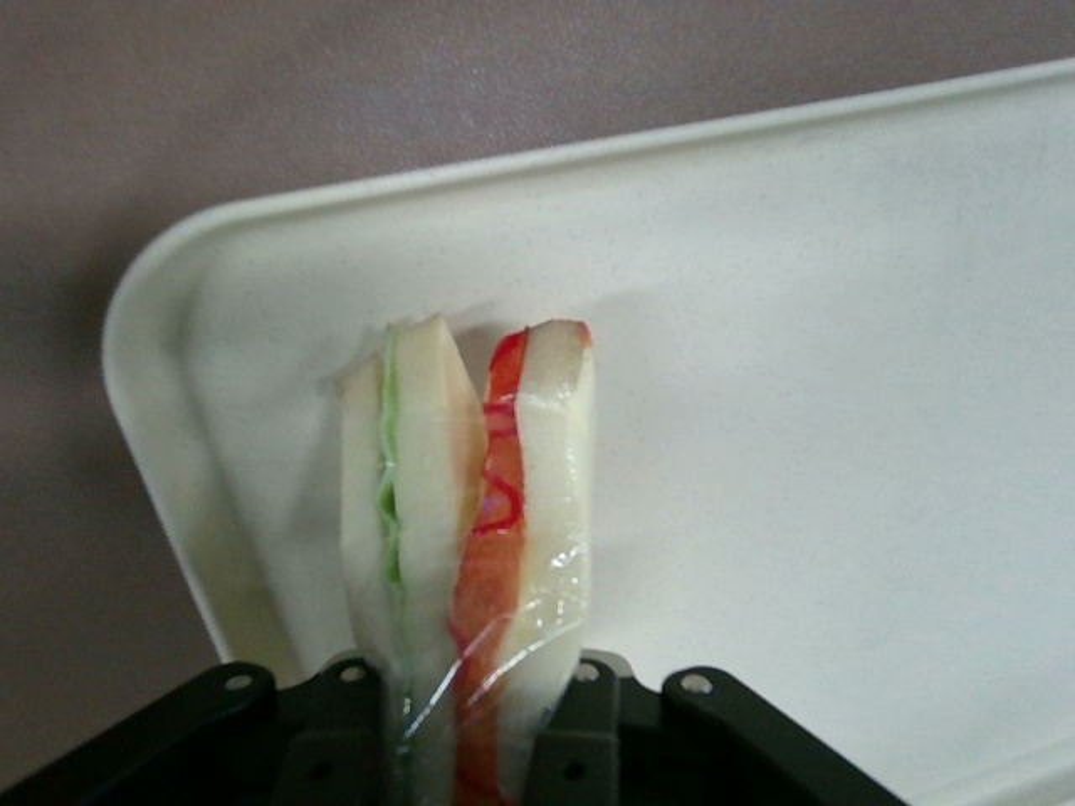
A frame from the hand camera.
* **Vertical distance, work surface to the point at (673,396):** 0 mm
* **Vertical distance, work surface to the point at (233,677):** 54 mm
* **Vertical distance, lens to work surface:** 146 mm
